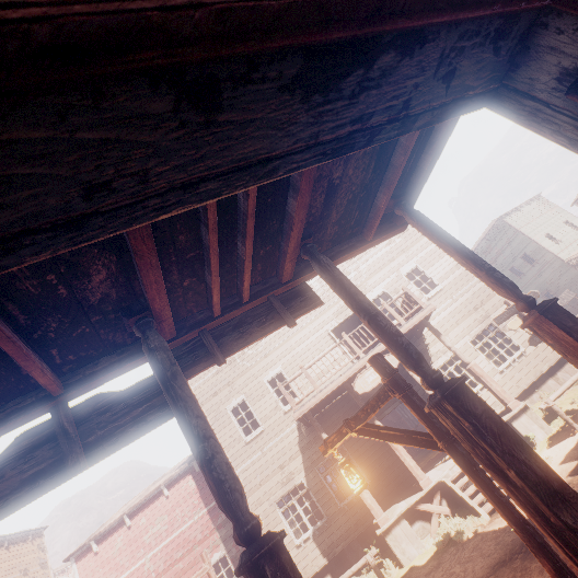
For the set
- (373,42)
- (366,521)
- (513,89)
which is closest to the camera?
(373,42)

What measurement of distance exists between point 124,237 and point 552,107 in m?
2.62

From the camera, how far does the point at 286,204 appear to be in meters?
3.57

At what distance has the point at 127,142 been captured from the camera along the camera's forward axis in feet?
1.70

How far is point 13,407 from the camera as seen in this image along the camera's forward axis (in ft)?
10.4

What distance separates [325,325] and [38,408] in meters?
13.8

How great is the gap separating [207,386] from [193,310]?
13.0 metres

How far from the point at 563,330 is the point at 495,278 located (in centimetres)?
79

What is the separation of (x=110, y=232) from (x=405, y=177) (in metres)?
4.73

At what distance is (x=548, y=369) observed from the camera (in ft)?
47.1

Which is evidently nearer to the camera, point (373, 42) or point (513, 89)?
point (373, 42)

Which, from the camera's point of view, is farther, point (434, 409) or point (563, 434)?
point (563, 434)

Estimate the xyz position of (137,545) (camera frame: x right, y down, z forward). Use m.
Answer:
(-7.00, 11.68, 16.45)

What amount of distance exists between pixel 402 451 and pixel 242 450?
21.5 feet

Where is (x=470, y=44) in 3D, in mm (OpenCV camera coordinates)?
(448, -610, 859)

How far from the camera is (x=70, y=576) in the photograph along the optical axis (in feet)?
150

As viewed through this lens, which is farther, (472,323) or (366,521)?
(472,323)

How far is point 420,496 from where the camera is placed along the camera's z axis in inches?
421

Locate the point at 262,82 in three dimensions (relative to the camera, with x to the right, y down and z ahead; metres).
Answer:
(-0.05, -0.36, 0.59)

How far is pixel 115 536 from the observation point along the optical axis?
16730 mm

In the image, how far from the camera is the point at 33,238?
1.76ft

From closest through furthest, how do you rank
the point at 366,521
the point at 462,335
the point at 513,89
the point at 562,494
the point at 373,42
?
the point at 373,42
the point at 513,89
the point at 562,494
the point at 366,521
the point at 462,335

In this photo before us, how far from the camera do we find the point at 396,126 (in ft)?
3.02
